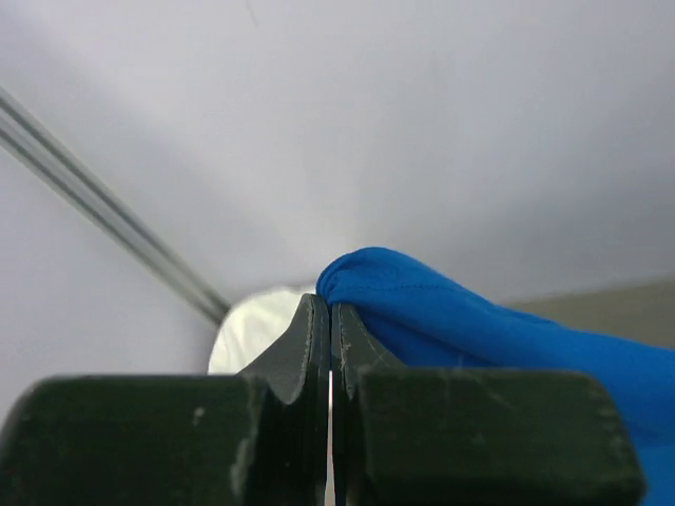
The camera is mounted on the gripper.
am i right that the spot at 251,236 is further from camera than the spot at 149,15
yes
What's the distance from my viewpoint to the spot at 387,481?
about 3.0 cm
In this picture, how far from the camera is the spot at 230,58?
about 35.0 cm
Which is closer to where the photo was taken from, the spot at 440,31 or the spot at 387,322?
the spot at 387,322
What's the distance to the spot at 602,60 from the camera position?
about 33.4 cm
In three-dimensional space, how far apart are the spot at 602,60 and the spot at 251,236?
about 40.2 cm
